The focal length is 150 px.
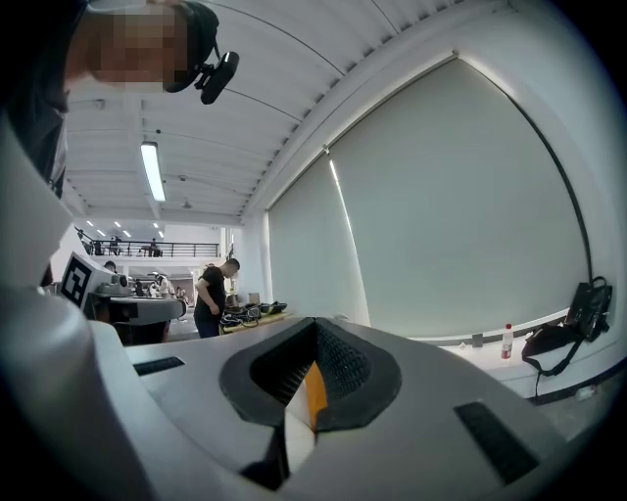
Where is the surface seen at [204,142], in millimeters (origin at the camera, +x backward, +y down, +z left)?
(-1433, -1392, 1432)

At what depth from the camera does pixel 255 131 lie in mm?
1526

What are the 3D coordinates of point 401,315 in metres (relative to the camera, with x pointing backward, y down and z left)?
(-0.989, 0.532, -0.689)

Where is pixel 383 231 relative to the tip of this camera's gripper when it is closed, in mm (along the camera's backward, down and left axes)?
(-1027, -185, -585)

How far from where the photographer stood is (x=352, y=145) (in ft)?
4.389

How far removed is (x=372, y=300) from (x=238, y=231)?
13.352 ft

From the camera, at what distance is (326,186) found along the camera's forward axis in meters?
1.635

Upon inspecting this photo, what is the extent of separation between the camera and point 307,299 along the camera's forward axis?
190.7cm

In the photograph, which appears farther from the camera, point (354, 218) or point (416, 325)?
point (354, 218)

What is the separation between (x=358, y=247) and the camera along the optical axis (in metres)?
1.321

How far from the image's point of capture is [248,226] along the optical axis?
131.33 inches

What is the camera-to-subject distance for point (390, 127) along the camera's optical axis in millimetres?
1005

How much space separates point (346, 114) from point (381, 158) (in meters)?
0.664

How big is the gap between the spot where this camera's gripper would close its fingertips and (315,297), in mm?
1760

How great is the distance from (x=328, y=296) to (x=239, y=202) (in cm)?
283.3

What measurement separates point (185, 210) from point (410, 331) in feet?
14.686

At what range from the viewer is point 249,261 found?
3.203m

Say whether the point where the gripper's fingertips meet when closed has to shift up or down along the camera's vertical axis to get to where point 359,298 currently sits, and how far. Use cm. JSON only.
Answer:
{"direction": "down", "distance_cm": 43.3}

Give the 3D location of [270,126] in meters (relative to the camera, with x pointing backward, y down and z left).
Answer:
(-1.511, -1.523, 0.527)

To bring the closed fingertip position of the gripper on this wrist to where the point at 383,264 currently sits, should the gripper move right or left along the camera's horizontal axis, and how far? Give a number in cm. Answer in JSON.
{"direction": "right", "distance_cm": 58.4}

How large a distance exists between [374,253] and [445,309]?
682mm

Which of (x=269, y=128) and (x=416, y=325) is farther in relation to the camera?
(x=269, y=128)

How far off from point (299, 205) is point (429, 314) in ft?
6.331

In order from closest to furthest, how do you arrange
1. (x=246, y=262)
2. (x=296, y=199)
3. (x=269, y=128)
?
(x=269, y=128), (x=296, y=199), (x=246, y=262)

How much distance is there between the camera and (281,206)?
2472 mm

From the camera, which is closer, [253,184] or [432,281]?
[432,281]

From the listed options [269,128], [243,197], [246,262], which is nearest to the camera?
[269,128]
